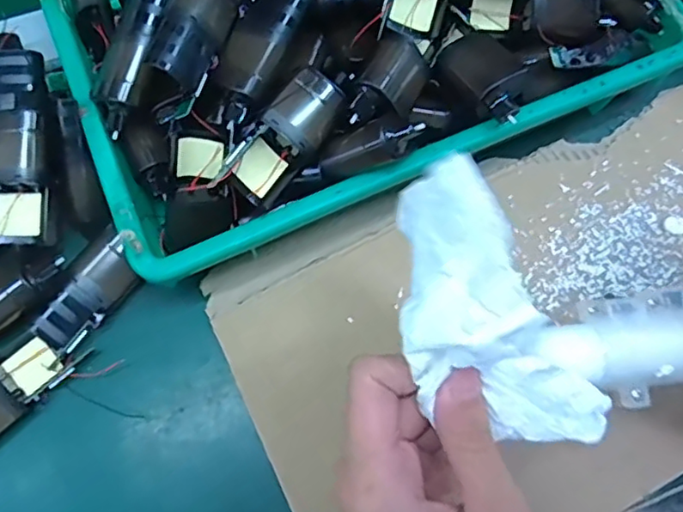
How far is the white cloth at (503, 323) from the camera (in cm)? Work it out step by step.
Edges: (433, 164), (592, 444)
Actual size ~ 11.4 cm
Size in pixels = sqrt((592 - 433)**2 + (444 - 164)**2) = 322 px
Focal length ~ 610 px
Depth = focal length * actual size / size in pixels = 610 * 11.4 / 322 = 21.6 cm
